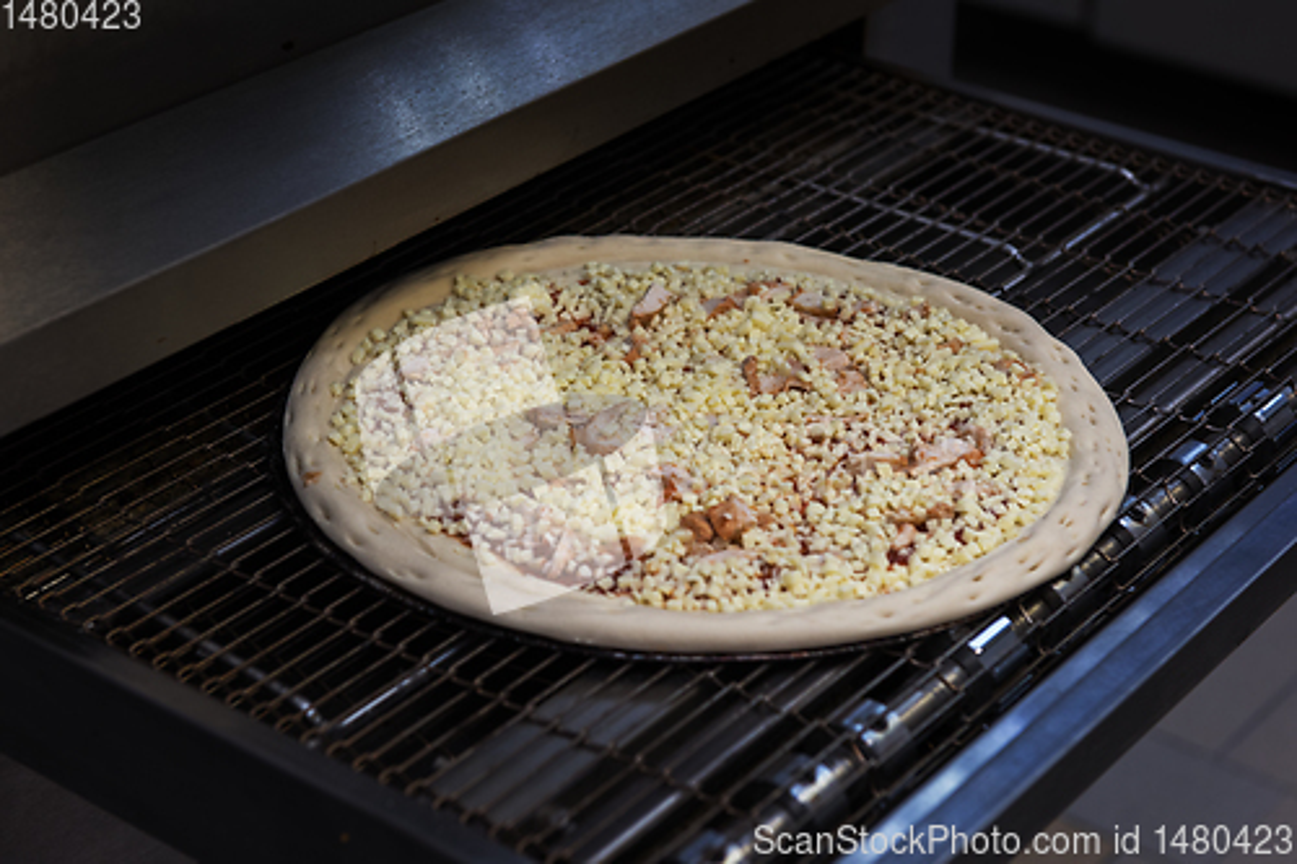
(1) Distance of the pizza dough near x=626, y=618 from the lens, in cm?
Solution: 83.3cm
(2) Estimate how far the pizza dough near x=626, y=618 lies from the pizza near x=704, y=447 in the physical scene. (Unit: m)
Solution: 0.120m
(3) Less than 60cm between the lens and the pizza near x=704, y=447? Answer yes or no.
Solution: no
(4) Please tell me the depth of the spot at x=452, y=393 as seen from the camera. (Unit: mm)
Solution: 950mm
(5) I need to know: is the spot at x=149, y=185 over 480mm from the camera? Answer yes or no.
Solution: yes
